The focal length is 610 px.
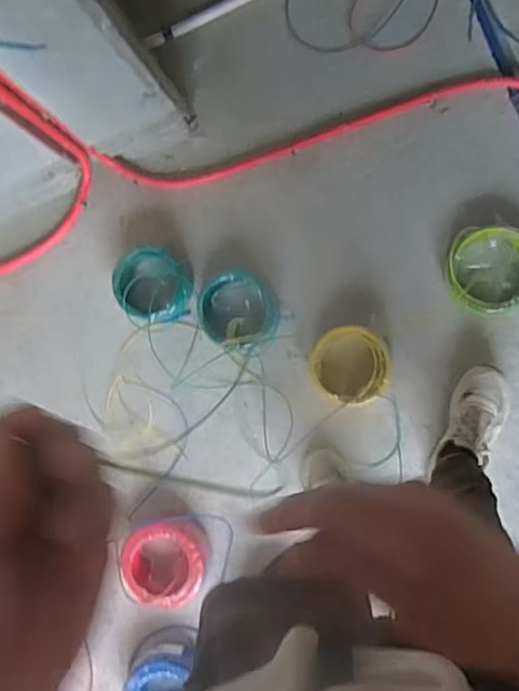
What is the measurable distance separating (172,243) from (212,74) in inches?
15.84

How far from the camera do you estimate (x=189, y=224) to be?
145.3cm

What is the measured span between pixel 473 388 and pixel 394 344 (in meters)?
0.20

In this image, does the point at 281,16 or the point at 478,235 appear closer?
the point at 478,235

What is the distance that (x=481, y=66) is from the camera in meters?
1.37

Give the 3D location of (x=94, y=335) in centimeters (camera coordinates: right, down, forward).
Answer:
(-40.6, -2.4, 149.8)

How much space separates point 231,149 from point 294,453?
726 millimetres

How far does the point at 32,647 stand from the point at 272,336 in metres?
1.11

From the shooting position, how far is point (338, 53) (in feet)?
4.64

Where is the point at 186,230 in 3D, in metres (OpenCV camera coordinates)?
(-0.175, -0.275, 1.457)

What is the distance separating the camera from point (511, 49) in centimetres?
135.4

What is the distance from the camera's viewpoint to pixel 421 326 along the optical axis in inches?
53.49

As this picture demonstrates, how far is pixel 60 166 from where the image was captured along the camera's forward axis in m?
1.38

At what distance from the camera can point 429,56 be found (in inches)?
54.44

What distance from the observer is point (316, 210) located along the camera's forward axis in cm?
138.0

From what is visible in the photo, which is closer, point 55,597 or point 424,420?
point 55,597

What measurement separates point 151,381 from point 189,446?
0.18m

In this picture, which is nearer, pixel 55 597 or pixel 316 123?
pixel 55 597

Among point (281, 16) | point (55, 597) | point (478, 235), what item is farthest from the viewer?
point (281, 16)

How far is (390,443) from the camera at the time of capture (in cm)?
135.6

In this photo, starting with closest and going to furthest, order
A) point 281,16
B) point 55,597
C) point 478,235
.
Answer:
point 55,597, point 478,235, point 281,16

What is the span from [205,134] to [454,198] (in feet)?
1.94

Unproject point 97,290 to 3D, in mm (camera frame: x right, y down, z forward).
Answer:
(-396, -135, 1494)
